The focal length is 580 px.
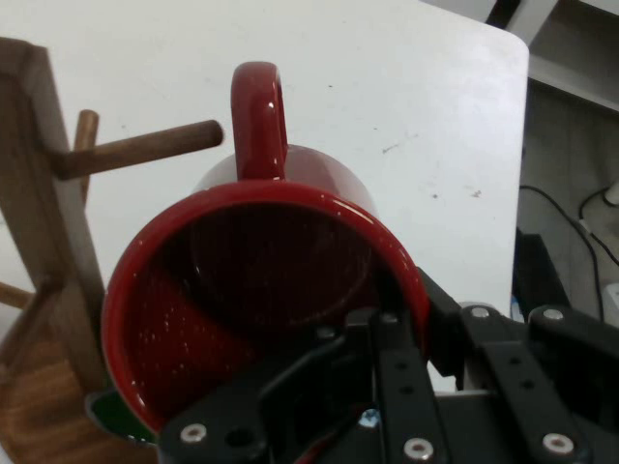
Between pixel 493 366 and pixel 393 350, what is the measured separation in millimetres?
21

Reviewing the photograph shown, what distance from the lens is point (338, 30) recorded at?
687mm

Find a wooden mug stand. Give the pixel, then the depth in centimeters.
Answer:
(44, 193), 20.1 centimeters

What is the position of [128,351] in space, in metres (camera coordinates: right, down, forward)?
(-0.052, 0.034, 0.167)

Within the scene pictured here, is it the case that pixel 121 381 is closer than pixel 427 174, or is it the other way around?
pixel 121 381

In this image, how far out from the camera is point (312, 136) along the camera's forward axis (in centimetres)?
59.0

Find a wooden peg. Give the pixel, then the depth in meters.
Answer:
[140, 149], 0.197 meters

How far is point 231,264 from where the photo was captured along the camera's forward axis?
0.22m

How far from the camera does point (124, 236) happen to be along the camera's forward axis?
0.49 meters

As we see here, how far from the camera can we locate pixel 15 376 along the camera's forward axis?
1.256 feet

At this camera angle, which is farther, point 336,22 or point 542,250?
point 542,250

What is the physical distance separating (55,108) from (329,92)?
0.47 m

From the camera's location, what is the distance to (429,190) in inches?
23.04

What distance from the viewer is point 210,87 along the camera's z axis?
59.5 cm

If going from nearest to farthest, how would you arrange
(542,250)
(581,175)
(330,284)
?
(330,284), (542,250), (581,175)

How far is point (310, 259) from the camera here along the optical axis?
0.22 metres

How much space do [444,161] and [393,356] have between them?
51.1cm

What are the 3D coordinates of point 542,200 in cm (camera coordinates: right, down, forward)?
(53.9, -7.1, 137.0)

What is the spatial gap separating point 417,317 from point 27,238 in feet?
0.49
